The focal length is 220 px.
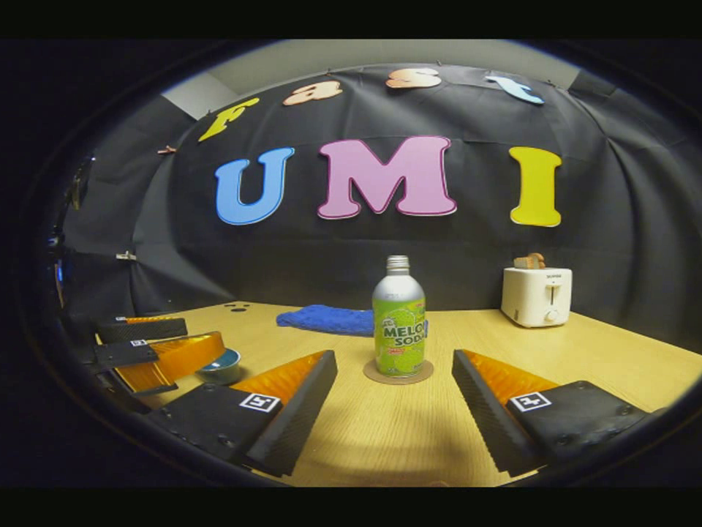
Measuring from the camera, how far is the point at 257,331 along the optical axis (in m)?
0.437

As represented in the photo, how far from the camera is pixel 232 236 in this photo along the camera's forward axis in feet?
2.232

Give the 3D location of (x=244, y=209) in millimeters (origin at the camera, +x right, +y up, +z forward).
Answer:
(-357, 202, 633)

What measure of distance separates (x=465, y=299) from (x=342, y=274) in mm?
345

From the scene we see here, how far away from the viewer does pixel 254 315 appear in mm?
562

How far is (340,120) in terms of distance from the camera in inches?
20.64

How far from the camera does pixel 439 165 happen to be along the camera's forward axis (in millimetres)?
483

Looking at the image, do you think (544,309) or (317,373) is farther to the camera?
(544,309)

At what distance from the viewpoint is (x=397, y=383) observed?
225 millimetres

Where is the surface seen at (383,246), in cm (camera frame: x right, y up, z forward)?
(8.2, 5.0, 56.2)

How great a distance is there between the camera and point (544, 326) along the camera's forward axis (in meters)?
0.311

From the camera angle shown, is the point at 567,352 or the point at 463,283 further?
the point at 463,283

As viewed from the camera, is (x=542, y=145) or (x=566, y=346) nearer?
(x=566, y=346)

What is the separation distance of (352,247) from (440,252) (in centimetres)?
22.7

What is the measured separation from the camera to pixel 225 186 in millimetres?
623

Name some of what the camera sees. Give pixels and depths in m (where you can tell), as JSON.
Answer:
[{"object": "round brown coaster", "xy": [398, 380], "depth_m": 0.233}, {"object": "teacup", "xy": [221, 366]}, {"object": "white toaster", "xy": [537, 295], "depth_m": 0.318}, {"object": "green water bottle", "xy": [399, 323]}]

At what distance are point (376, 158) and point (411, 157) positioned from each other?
9.2 centimetres

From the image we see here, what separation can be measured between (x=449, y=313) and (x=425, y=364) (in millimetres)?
297
